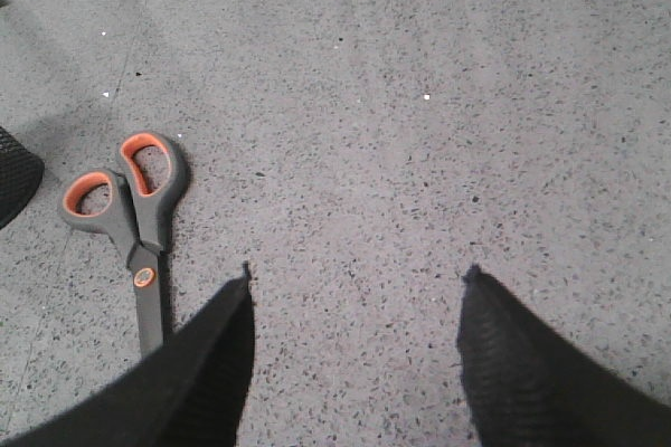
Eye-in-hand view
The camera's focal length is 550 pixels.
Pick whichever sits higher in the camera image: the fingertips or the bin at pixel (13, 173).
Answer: The bin at pixel (13, 173)
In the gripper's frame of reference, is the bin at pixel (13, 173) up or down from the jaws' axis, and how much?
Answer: Down by 0.062 metres
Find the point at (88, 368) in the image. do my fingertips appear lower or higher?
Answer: Higher
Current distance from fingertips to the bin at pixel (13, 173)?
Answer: About 0.342 metres
